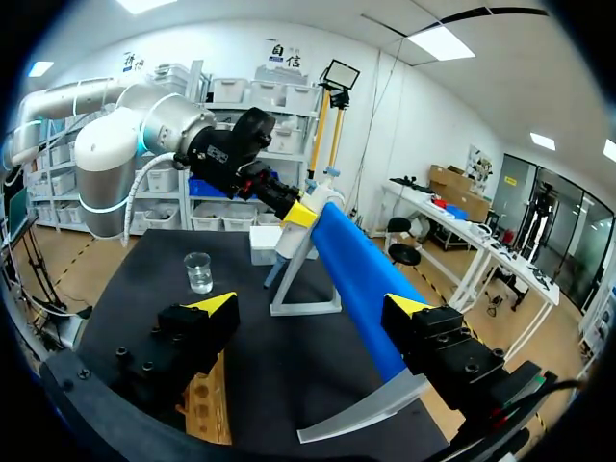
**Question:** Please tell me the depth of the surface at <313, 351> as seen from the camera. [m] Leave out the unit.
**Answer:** 0.339

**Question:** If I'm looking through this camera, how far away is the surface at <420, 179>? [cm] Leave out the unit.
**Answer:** 288.4

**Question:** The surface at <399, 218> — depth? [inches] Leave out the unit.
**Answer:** 69.1

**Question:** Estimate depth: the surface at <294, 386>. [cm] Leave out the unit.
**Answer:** 26.4

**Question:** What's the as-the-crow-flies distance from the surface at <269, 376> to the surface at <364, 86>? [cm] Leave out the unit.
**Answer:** 278.9

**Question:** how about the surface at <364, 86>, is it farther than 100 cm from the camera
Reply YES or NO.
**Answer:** YES

